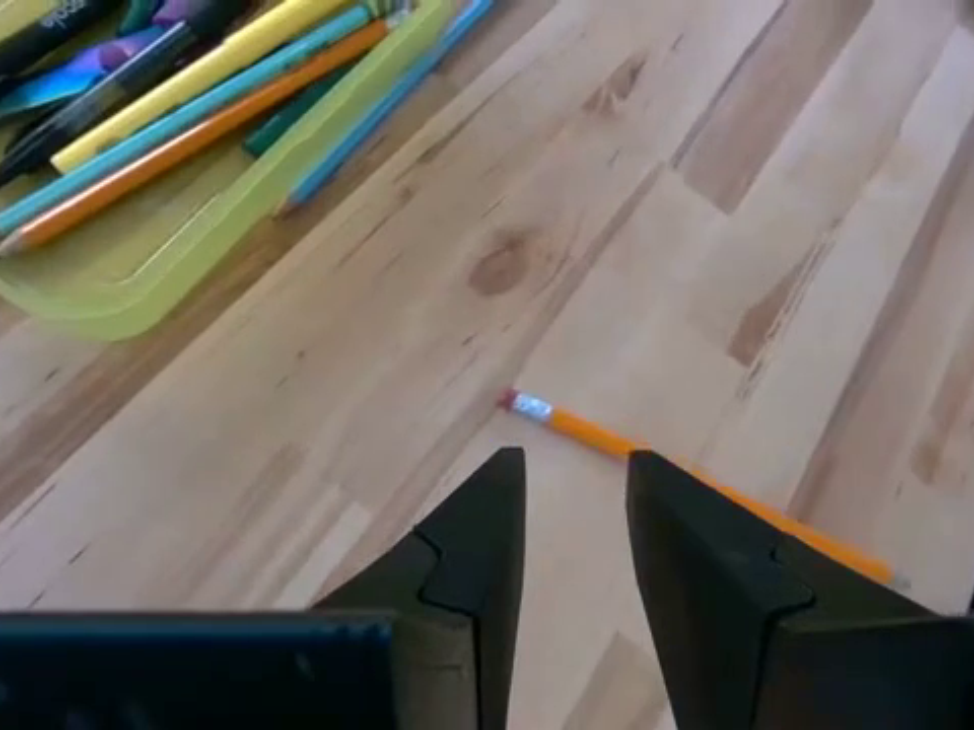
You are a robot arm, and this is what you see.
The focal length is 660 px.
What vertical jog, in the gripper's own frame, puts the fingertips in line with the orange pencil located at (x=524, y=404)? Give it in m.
down: 0.04 metres
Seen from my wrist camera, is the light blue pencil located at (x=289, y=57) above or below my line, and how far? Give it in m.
up: 0.08 metres
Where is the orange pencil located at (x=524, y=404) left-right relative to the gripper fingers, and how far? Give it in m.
left: 0.01 metres
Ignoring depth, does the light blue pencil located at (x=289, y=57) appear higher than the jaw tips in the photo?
yes
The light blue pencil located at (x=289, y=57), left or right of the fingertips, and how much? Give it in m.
left: 0.10 metres
